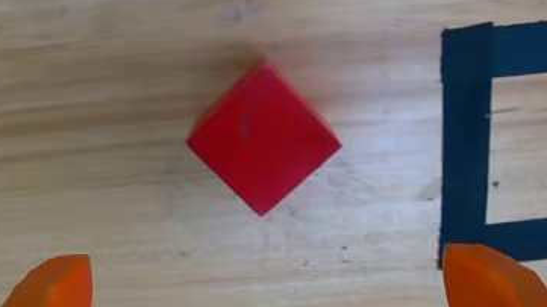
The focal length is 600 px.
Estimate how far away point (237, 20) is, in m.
0.235
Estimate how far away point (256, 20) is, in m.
0.235
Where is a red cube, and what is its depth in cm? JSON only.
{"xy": [261, 136], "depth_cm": 21.0}
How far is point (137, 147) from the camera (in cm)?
25.5
